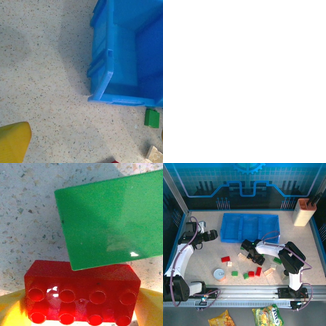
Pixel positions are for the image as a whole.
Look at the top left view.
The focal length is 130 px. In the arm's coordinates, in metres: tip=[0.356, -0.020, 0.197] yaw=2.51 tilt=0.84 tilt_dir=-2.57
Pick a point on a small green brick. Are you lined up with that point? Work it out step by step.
Small green brick: at (151, 118)
Where the gripper would land, going straight down: (61, 124)
Gap right in the picture ≈ 0.213 m
Gap up in the picture ≈ 0.014 m
Picture right, in the arm's axes = (cos(yaw), sin(yaw)) = (cos(2.51), sin(2.51)) = (-0.807, 0.590)
Picture up, in the arm's axes = (-sin(yaw), cos(yaw)) = (-0.590, -0.807)
Move = gap right × picture right + gap up × picture up = 0.213 × (-0.807, 0.590) + 0.014 × (-0.590, -0.807) = (-0.180, 0.114) m
New position = tip + move = (0.356, -0.020) + (-0.180, 0.114) = (0.176, 0.094) m
Distance to move = √((-0.180)² + 0.114²) = 0.213 m
Lined up (within 0.02 m)? 0.213 ≥ 0.02, so no
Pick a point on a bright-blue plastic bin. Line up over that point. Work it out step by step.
Bright-blue plastic bin: at (102, 73)
Where the gripper would land, going straight down: (61, 124)
Gap right in the picture ≈ 0.052 m
Gap up in the picture ≈ 0.084 m
Picture right, in the arm's axes = (cos(yaw), sin(yaw)) = (cos(2.51), sin(2.51)) = (-0.807, 0.590)
Picture up, in the arm's axes = (-sin(yaw), cos(yaw)) = (-0.590, -0.807)
Move = gap right × picture right + gap up × picture up = 0.052 × (-0.807, 0.590) + 0.084 × (-0.590, -0.807) = (-0.092, -0.037) m
New position = tip + move = (0.356, -0.020) + (-0.092, -0.037) = (0.264, -0.057) m
Distance to move = √((-0.092)² + (-0.037)²) = 0.099 m
Lined up already (within 0.02 m)? 0.099 ≥ 0.02, so no
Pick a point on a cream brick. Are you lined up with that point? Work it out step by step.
Cream brick: at (158, 155)
Where the gripper would land, going straight down: (61, 124)
Gap right in the picture ≈ 0.221 m
Gap up in the picture ≈ -0.069 m
Picture right, in the arm's axes = (cos(yaw), sin(yaw)) = (cos(2.51), sin(2.51)) = (-0.807, 0.590)
Picture up, in the arm's axes = (-sin(yaw), cos(yaw)) = (-0.590, -0.807)
Move = gap right × picture right + gap up × picture up = 0.221 × (-0.807, 0.590) + (-0.069) × (-0.590, -0.807) = (-0.138, 0.186) m
New position = tip + move = (0.356, -0.020) + (-0.138, 0.186) = (0.218, 0.166) m
Distance to move = √((-0.138)² + 0.186²) = 0.232 m
Lined up (within 0.02 m)? 0.232 ≥ 0.02, so no
